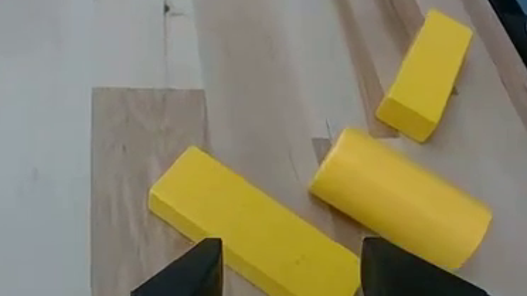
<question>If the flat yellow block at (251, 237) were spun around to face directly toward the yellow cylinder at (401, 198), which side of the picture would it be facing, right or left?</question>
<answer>right</answer>
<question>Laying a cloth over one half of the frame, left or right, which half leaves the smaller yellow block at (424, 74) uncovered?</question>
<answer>left</answer>
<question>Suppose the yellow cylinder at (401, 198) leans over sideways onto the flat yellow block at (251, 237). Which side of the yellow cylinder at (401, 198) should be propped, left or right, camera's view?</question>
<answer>left</answer>
